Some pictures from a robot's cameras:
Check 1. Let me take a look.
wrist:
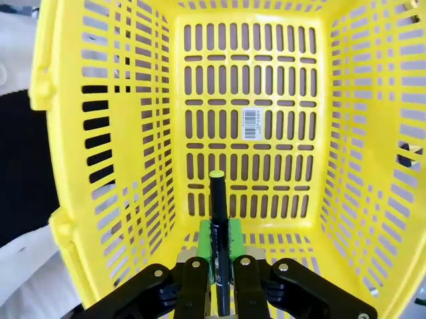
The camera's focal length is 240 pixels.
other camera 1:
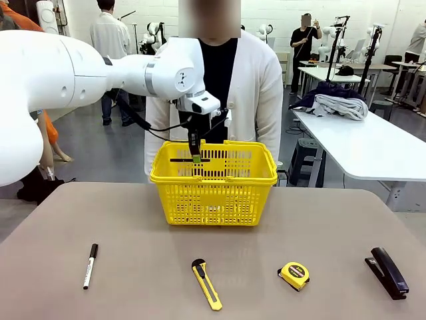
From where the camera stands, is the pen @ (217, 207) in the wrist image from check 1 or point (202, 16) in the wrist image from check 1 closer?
It's the pen @ (217, 207) in the wrist image from check 1.
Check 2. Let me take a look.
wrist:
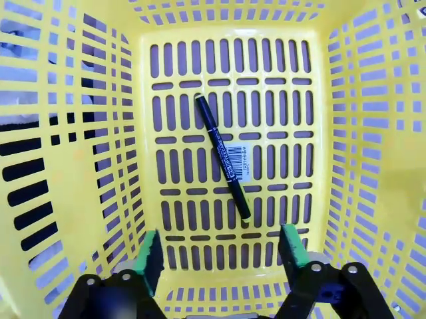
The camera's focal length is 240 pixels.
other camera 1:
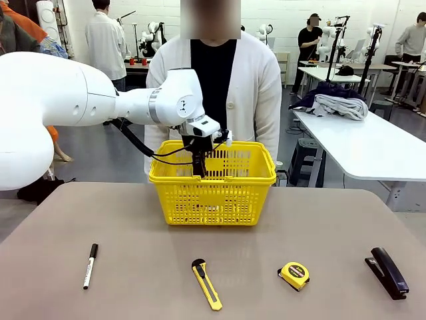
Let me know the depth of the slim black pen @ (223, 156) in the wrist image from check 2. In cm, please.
22.8 centimetres from the camera.
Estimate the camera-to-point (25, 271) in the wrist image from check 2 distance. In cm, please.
Approximately 8.5 centimetres.
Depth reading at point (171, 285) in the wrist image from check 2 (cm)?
Estimated at 25.3 centimetres.
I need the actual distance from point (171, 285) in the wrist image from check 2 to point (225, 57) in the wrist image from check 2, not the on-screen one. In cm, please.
Best guess: 25.7 centimetres.
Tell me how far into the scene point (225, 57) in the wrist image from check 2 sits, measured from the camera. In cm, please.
The camera is 22.0 centimetres from point (225, 57) in the wrist image from check 2.
